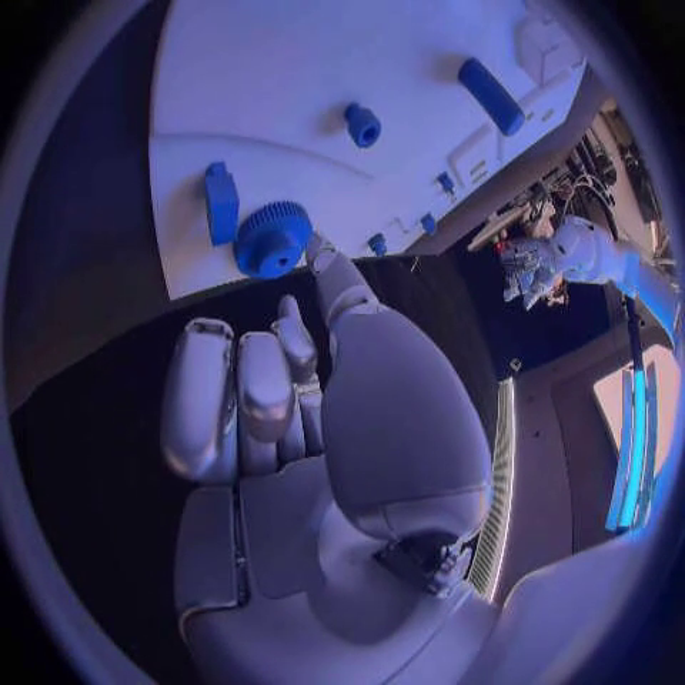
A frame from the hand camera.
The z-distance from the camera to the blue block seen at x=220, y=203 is 60 millimetres.
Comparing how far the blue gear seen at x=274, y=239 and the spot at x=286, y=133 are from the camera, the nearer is the spot at x=286, y=133.
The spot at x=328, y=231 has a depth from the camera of 170 millimetres.
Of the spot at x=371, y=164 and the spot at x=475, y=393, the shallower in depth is the spot at x=371, y=164.
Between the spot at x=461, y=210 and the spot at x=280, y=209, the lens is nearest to the spot at x=280, y=209.
